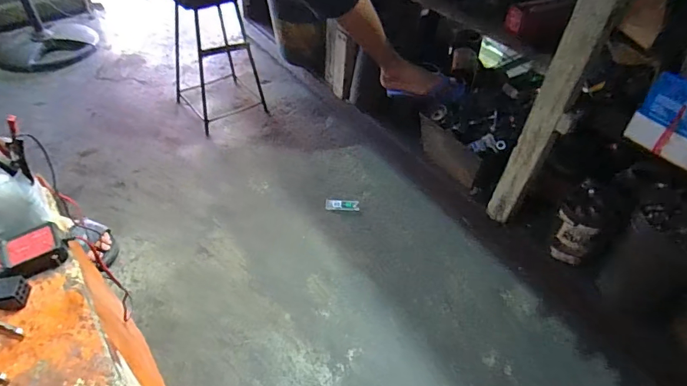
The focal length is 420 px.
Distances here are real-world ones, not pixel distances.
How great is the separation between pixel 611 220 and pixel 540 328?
31.7cm

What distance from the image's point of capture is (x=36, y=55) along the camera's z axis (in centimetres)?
182.2

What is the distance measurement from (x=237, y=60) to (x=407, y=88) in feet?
2.84

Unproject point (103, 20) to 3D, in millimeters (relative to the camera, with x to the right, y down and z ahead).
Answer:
(-1225, -879, 2153)

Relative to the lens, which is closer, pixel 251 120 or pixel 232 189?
pixel 232 189

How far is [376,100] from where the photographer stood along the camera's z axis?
1.49 meters

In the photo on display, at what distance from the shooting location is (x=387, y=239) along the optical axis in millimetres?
1198

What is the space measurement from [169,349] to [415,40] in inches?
55.68

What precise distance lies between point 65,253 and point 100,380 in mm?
189

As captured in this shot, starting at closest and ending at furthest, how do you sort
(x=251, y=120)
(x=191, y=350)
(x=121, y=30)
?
(x=191, y=350), (x=251, y=120), (x=121, y=30)

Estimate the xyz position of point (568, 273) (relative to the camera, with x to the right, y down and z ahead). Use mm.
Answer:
(577, 207, 1066)

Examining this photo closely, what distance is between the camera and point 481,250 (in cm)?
117.4

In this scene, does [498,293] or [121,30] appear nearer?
[498,293]

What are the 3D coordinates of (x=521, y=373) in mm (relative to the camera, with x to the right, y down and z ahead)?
(408, 414, 946)

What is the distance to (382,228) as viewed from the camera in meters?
1.23

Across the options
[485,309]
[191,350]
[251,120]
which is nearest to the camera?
[191,350]

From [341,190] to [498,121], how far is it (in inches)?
20.19

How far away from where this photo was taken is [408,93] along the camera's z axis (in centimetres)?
138.5

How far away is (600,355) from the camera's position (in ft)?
3.17

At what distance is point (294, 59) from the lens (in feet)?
5.71

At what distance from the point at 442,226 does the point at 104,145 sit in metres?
1.20

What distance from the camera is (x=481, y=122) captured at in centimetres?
119.1

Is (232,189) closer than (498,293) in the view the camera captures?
No
